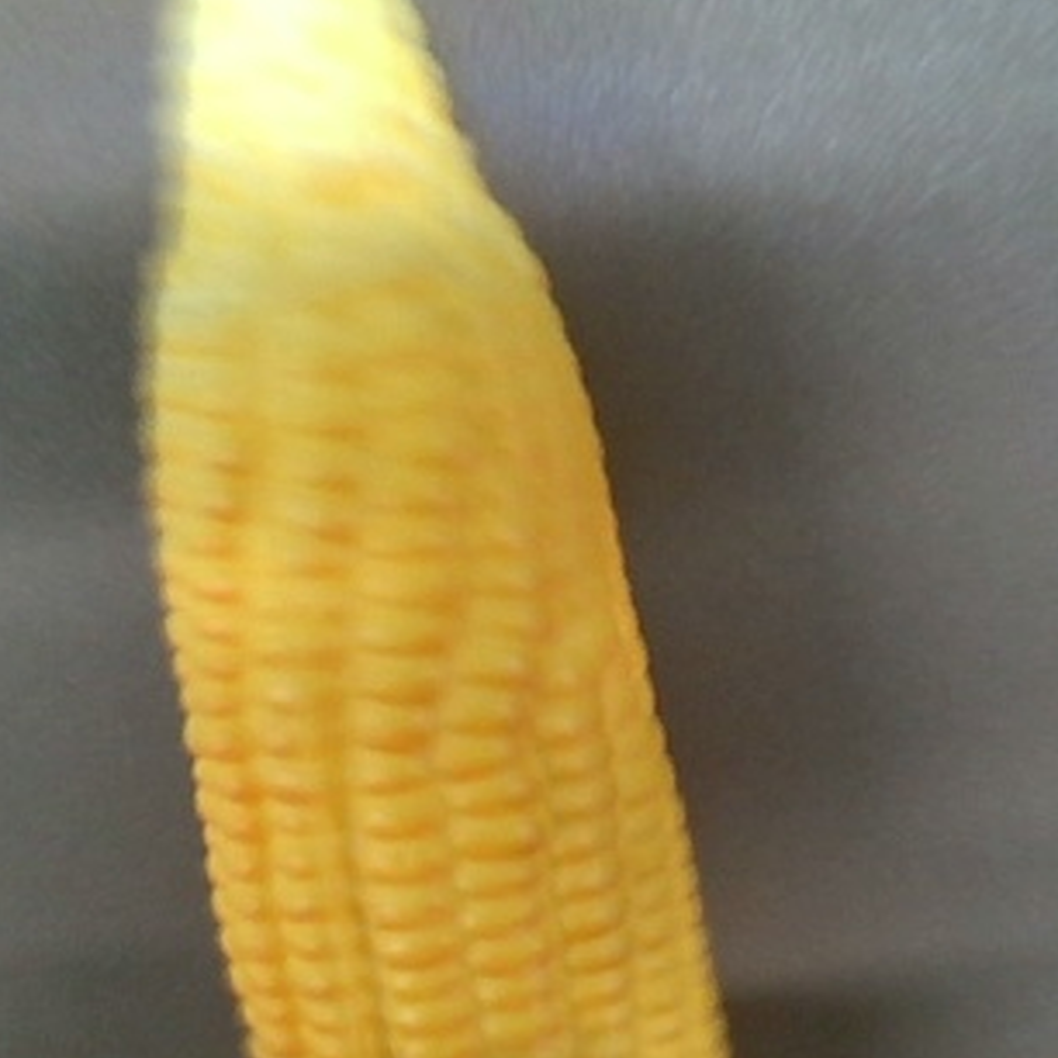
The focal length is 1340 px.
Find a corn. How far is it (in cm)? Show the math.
Location: (447, 831)
Opposite edges: (194, 757), (643, 673)
Size in the image = sqrt((643 - 194)^2 + (757 - 673)^2) = 457 px
Real size ≈ 4.4 cm
Distance = focal length * real size / size in the image = 1340 * 4.4 / 457 = 12.9 cm
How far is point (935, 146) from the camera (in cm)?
12.9
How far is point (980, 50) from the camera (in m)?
0.126
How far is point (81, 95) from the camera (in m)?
0.128
